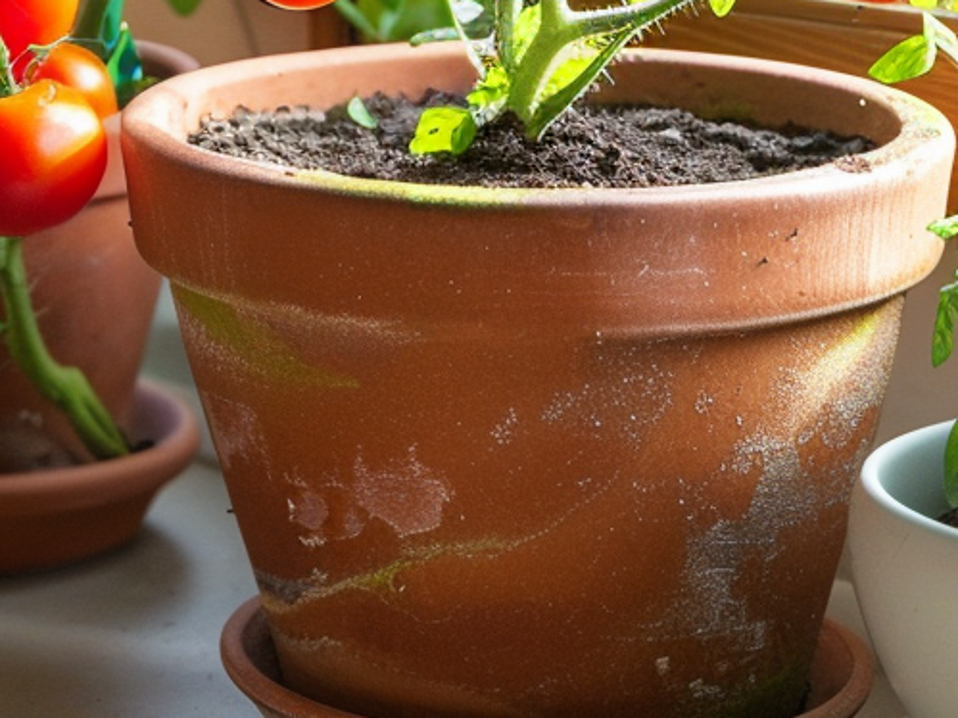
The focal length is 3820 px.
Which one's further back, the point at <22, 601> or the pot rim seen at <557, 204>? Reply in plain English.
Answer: Of the point at <22, 601> and the pot rim seen at <557, 204>, the one sitting further away is the point at <22, 601>.
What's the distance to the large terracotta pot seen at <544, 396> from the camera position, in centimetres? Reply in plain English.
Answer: The camera is separated from the large terracotta pot seen at <544, 396> by 95.9 centimeters.
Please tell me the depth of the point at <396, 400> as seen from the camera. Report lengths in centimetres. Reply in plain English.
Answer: From where the picture was taken, the point at <396, 400> is about 97.0 centimeters away.
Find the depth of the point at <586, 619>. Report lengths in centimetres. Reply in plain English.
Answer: From the lens, the point at <586, 619> is about 97.3 centimeters away.
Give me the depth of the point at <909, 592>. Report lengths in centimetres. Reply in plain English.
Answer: The point at <909, 592> sits 93.1 centimeters from the camera.
